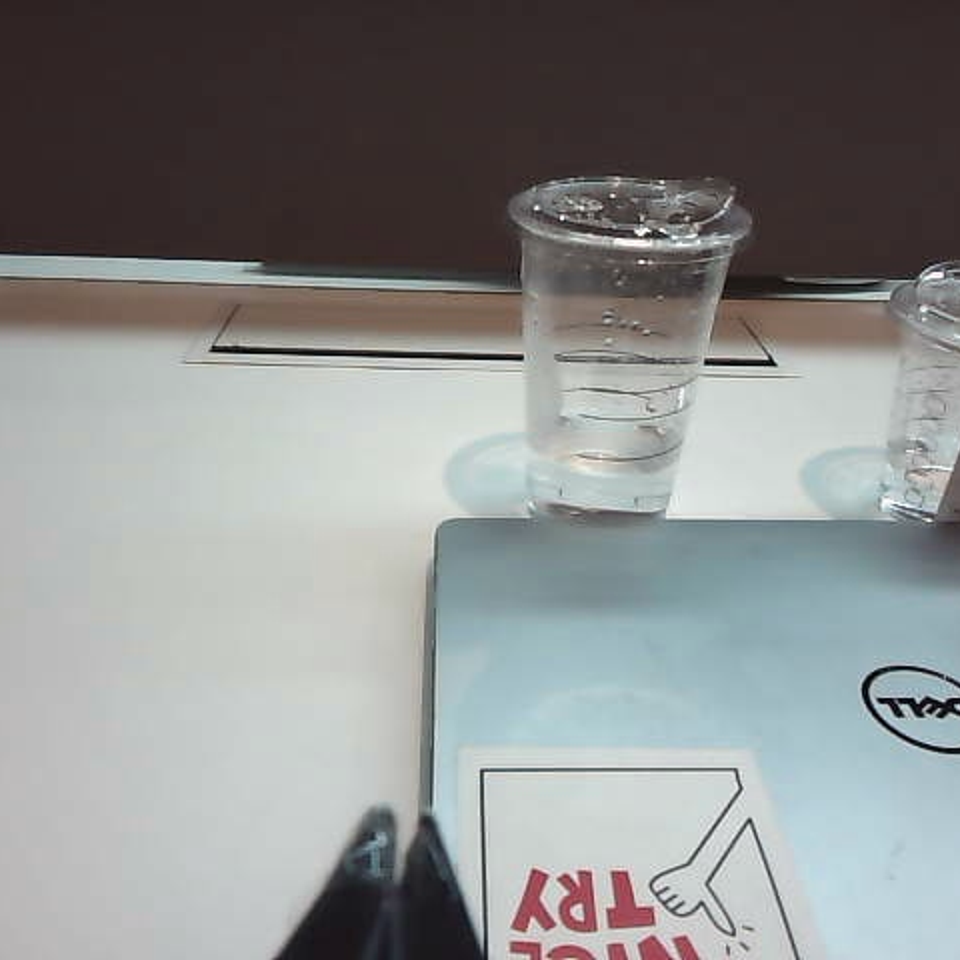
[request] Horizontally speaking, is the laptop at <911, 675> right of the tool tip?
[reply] Yes.
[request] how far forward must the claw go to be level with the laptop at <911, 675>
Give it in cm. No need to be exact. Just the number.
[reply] 18
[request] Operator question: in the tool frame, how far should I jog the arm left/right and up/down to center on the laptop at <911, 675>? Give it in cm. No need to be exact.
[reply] 15 to the right, 13 down
